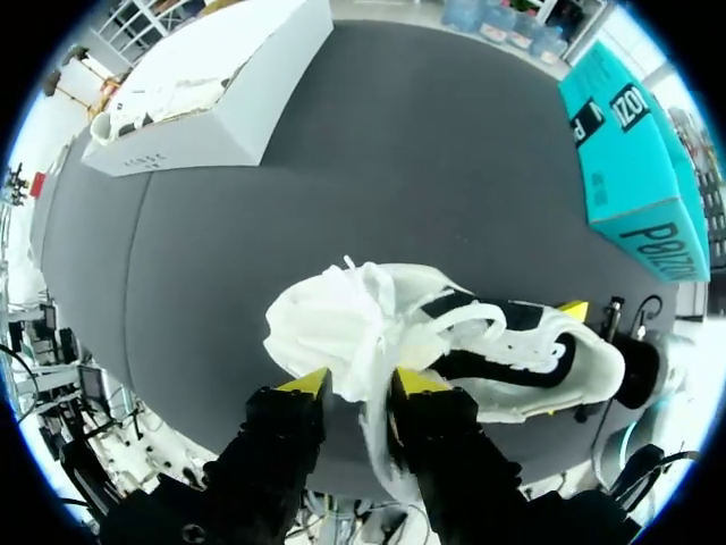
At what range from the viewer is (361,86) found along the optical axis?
0.705ft

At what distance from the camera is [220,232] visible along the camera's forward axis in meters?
0.216

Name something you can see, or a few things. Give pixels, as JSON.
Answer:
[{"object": "teal shoebox", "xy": [635, 170]}, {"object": "raised white tongue", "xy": [361, 342]}]

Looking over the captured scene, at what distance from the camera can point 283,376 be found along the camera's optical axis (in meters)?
0.211

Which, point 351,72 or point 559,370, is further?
point 351,72

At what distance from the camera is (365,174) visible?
0.696 ft

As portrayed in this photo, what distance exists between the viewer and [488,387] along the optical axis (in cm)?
18.0

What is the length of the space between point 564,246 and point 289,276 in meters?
0.303

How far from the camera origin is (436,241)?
0.687 feet

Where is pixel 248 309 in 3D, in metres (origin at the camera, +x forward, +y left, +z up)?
(0.213, 0.112, -0.030)

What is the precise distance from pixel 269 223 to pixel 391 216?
0.381ft

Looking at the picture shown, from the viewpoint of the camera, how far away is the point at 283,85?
0.614ft

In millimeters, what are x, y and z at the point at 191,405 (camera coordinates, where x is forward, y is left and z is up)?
(214, 220, -162)

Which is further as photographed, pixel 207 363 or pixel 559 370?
pixel 207 363

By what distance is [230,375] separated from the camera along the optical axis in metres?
0.213

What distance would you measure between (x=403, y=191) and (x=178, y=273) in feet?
0.859

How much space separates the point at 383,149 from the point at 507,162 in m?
0.140
